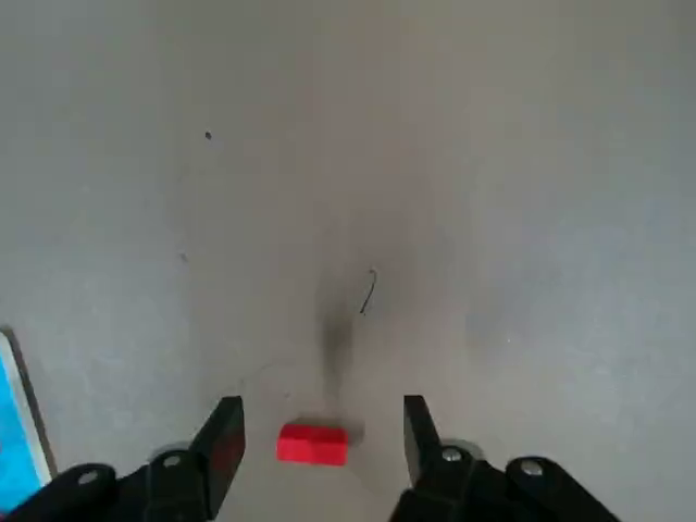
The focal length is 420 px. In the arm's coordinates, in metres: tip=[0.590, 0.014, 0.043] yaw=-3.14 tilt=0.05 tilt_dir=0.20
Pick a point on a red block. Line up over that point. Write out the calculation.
Red block: at (308, 445)
Where the gripper would land: (334, 372)
Offset right in the image ~ -0.012 m
Offset up in the image ~ -0.032 m
Image right, in the arm's axes = (cos(yaw), sin(yaw)) = (cos(-3.14), sin(-3.14)) = (-1.000, -0.002)
Image up, in the arm's axes = (-sin(yaw), cos(yaw)) = (0.002, -1.000)
Move = offset right * image right + offset up * image up = -0.012 * (-1.000, -0.002) + (-0.032) * (0.002, -1.000) = (0.012, 0.032) m
New position = tip + move = (0.590, 0.014) + (0.012, 0.032) = (0.602, 0.046) m
Length of the move = sqrt(0.012**2 + 0.032**2) = 0.034 m
Lined up already (within 0.02 m)? 0.034 >= 0.02, so no
